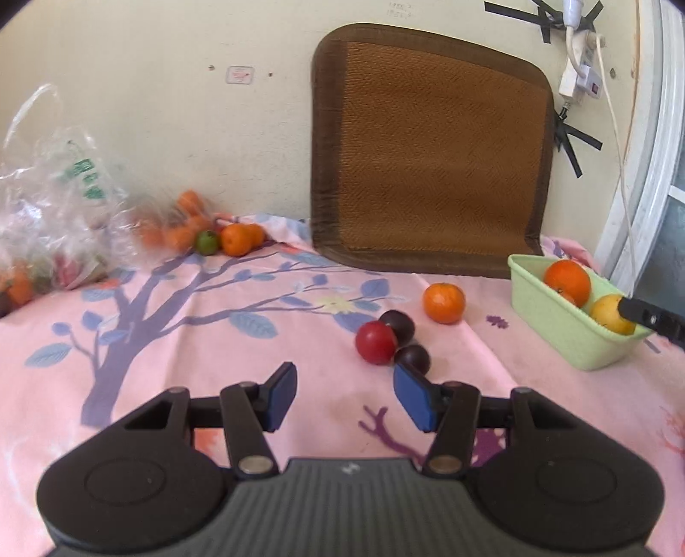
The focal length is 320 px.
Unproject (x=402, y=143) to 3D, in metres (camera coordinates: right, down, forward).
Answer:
(0.079, -0.180, 0.394)

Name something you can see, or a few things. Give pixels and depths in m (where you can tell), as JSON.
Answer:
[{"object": "pink floral cloth", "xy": [170, 334], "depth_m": 0.208}, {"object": "green basket", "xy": [552, 317], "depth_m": 0.259}, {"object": "brown woven mat", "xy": [433, 149], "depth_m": 0.401}, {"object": "loose tangerine", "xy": [444, 303], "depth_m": 0.266}, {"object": "yellow citrus", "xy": [608, 312], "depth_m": 0.257}, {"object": "clear plastic bag", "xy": [55, 192]}]

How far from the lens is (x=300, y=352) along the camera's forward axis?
0.722 feet

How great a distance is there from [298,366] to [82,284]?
243 mm

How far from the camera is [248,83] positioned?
33.6 centimetres

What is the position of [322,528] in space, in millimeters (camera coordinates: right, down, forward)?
(-3, 39, 38)

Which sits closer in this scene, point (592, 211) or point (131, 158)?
point (131, 158)

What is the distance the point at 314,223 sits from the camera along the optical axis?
428 millimetres

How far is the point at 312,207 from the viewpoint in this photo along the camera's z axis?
0.424 meters

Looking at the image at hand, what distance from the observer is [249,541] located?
0.114 feet

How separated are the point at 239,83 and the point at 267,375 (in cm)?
34.8

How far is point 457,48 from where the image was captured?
1.091ft

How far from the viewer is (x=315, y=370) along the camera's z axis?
0.207 meters

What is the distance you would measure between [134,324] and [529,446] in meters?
0.259

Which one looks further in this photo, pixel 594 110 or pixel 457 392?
pixel 594 110

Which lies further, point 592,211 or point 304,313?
point 592,211

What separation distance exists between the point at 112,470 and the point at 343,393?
15.8 centimetres

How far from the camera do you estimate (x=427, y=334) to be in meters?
0.259
